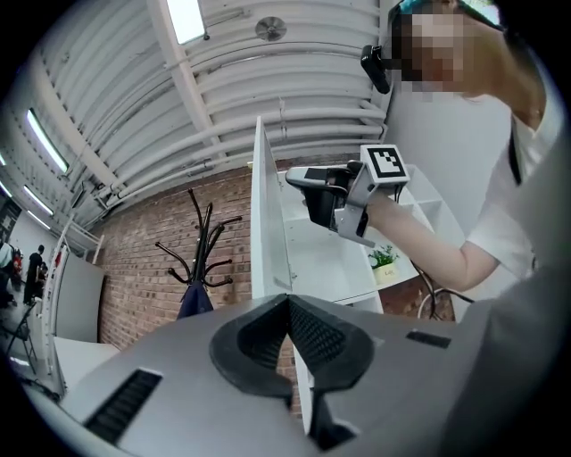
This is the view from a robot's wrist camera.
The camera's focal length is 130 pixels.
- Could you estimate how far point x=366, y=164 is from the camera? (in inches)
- 6.2 in
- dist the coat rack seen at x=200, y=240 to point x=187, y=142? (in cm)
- 108.7 cm
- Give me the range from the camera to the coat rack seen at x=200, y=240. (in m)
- 0.521 m
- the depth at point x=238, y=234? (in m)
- 0.913 m
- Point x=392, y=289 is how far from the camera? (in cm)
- 61.6 cm
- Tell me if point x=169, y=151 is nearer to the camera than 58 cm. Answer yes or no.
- No
